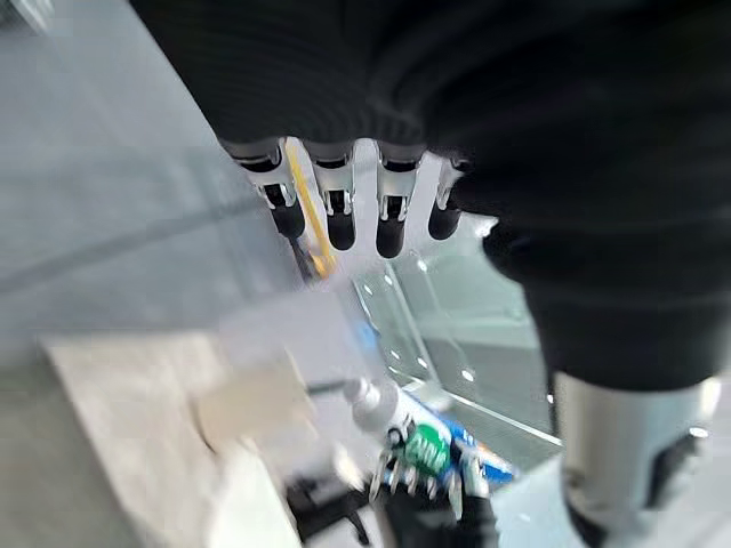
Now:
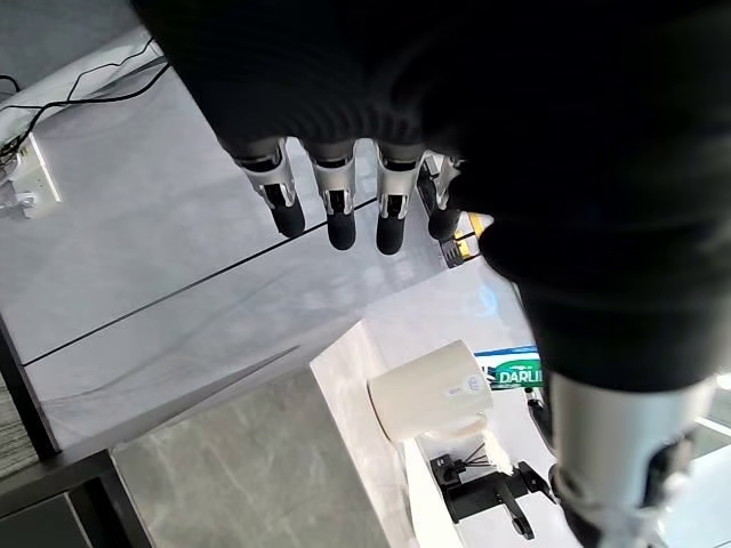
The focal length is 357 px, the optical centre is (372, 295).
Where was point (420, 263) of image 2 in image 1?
[279, 276]
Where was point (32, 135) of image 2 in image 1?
out of view
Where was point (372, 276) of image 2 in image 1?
[226, 286]
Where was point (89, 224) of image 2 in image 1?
out of view
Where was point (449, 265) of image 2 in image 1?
[305, 283]
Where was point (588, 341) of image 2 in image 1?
on the gripper
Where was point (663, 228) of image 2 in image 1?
on the gripper
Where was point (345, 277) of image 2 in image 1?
[194, 288]
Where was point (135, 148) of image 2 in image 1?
out of view
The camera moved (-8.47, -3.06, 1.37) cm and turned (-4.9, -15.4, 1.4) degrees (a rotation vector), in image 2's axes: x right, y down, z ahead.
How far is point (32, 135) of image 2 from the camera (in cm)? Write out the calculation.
In image 1: out of view, so can't triangulate
Depth by eye: about 65.7 cm
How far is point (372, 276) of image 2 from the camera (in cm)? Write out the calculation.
In image 1: (226, 286)
Lens distortion: small
With the camera's turn undone = (226, 286) rotated by (4.9, 15.4, -1.4) degrees = (328, 259)
Disparity in x = 328 - 372 = -44 px
Pixels from centre = 328 - 372 = -44 px
Depth = (focal length * move right - pixels from centre * move ahead) / disparity = (357 * (-8.47) - (-44) * 1.37) / (-44) = (-3023.79 - (-60.28)) / (-44) = -2963.51 / (-44) = 67.4 cm
